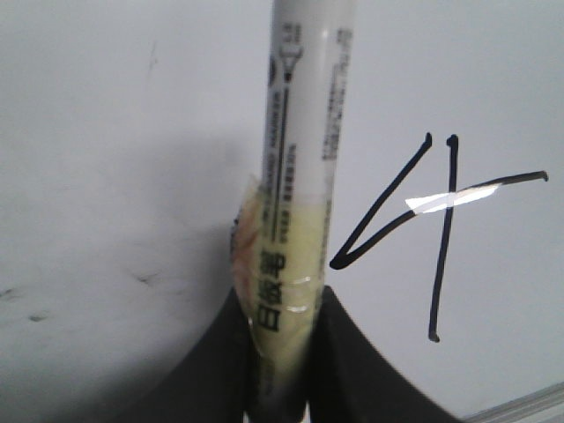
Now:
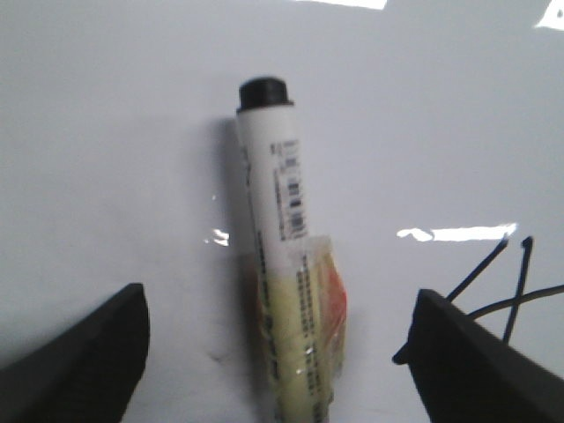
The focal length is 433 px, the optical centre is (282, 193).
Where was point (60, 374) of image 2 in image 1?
on the gripper
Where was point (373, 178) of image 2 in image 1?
hidden
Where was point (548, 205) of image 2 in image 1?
[469, 101]
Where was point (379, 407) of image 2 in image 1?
hidden
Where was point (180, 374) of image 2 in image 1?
[107, 298]
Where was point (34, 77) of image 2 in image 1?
out of view
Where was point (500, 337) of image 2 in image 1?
[438, 237]
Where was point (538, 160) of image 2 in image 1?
[451, 56]
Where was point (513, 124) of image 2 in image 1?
[420, 21]
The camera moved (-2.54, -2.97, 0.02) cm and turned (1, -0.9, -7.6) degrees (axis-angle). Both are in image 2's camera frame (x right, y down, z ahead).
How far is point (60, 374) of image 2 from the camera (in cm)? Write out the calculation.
Match in image 1: it moves with the camera, so can't triangulate
Depth ≈ 7.1 cm
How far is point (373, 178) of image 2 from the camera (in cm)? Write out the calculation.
Match in image 1: hidden, so can't triangulate
Depth ≈ 15.5 cm
